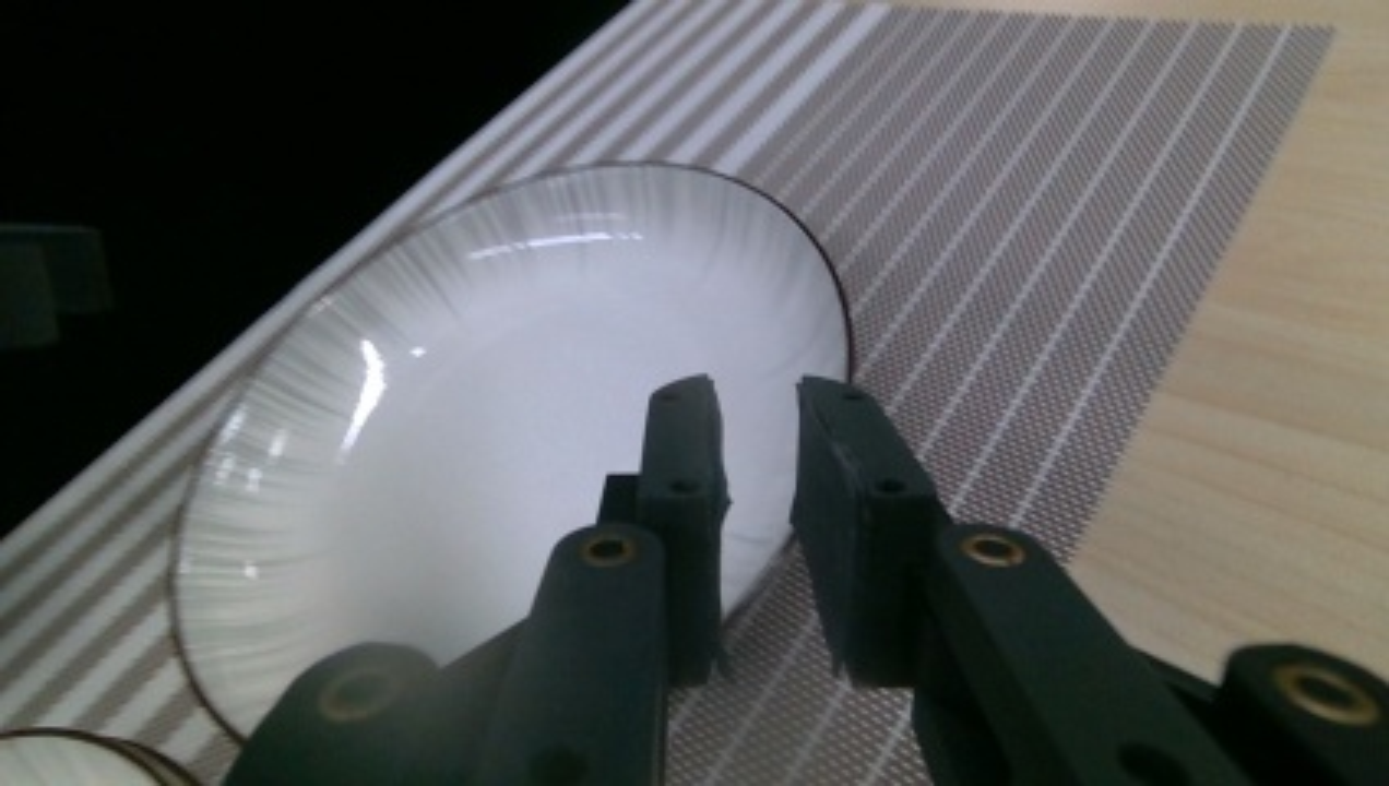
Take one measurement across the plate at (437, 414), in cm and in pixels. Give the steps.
Actual span: about 18.1 cm
Opposite edges: (180, 512), (845, 337)
Span in the image = sqrt((845 - 180)^2 + (512 - 337)^2) = 688 px
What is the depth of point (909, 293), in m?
0.205
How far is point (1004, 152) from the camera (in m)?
0.228
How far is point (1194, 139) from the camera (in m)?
0.208
